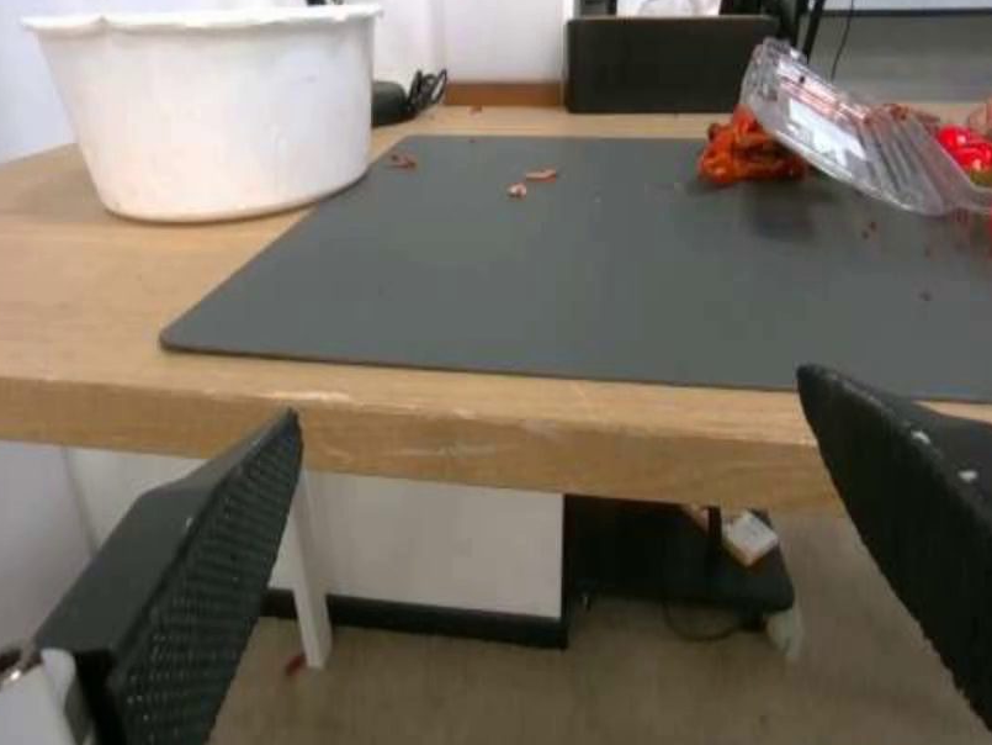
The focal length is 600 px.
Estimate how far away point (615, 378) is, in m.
0.232
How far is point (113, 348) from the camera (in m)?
0.275
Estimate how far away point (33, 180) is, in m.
0.500
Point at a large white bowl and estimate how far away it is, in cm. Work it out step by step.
Position in the image: (208, 104)
Opposite edges: (71, 121), (371, 108)
Size in the image = sqrt((371 - 71)**2 + (121 - 108)**2) = 300 px
True size ~ 19.5 cm
Depth = focal length * true size / size in the image = 600 * 19.5 / 300 = 39.0 cm
